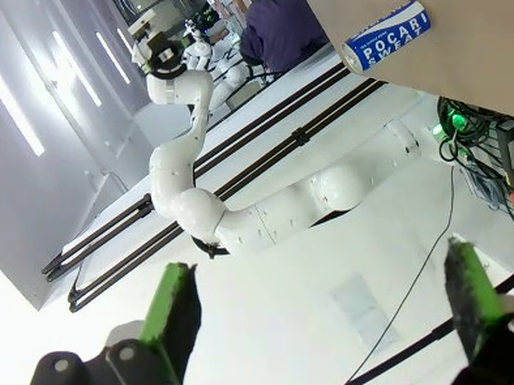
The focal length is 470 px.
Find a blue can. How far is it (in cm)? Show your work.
Pixel: (384, 37)
Endpoints: (376, 22), (396, 52)
Apparent size = sqrt((396 - 376)**2 + (52 - 22)**2) = 36 px
True size ~ 5.1 cm
Depth = focal length * true size / apparent size = 470 * 5.1 / 36 = 66.6 cm
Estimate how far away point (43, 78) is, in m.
3.817
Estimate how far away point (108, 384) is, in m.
0.093
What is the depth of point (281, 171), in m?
1.743
